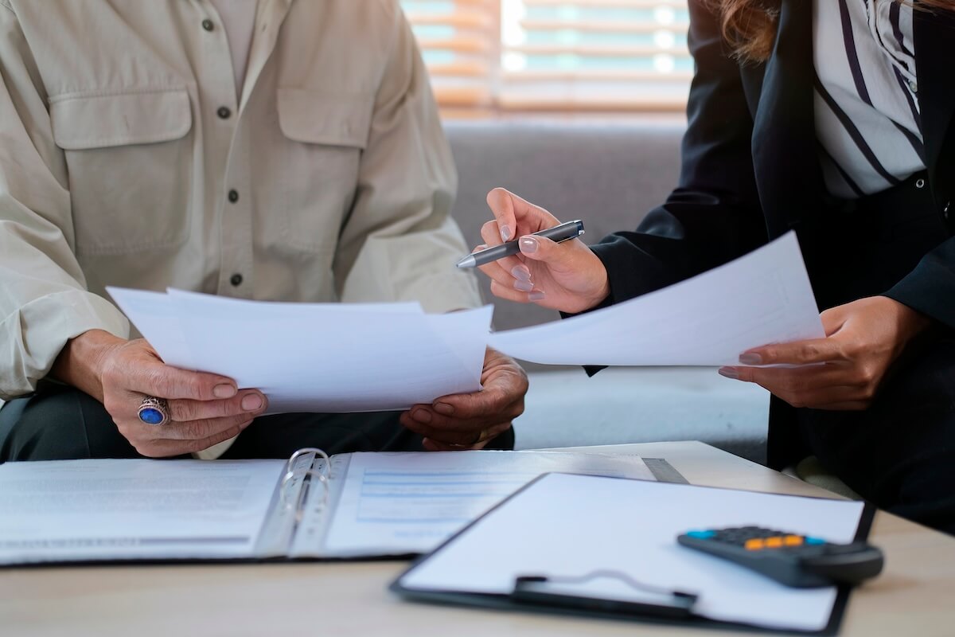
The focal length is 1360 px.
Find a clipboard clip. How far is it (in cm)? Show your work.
Location: (602, 594)
Opposite edges: (514, 587), (695, 602)
Apparent size = sqrt((695 - 514)^2 + (602 - 587)^2) = 182 px
True size: about 10.3 cm
Distance = focal length * true size / apparent size = 1360 * 10.3 / 182 = 77.0 cm
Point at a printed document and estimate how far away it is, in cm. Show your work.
Location: (315, 348)
Opposite edges: (120, 307), (481, 365)
Apparent size = sqrt((481 - 120)^2 + (365 - 307)^2) = 366 px
True size: about 25.7 cm
Distance = focal length * true size / apparent size = 1360 * 25.7 / 366 = 95.5 cm
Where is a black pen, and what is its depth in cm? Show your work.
Location: (516, 248)
Opposite edges: (458, 264), (582, 225)
Apparent size = sqrt((582 - 458)^2 + (264 - 225)^2) = 130 px
True size: about 10.8 cm
Distance = focal length * true size / apparent size = 1360 * 10.8 / 130 = 113.0 cm
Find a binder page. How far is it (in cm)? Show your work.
Location: (429, 497)
Opposite edges: (300, 528), (638, 456)
Apparent size = sqrt((638 - 300)^2 + (528 - 456)^2) = 346 px
True size: about 23.7 cm
Distance = focal length * true size / apparent size = 1360 * 23.7 / 346 = 93.2 cm
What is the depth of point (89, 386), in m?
1.159
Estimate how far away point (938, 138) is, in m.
1.128
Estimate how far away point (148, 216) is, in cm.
144.1
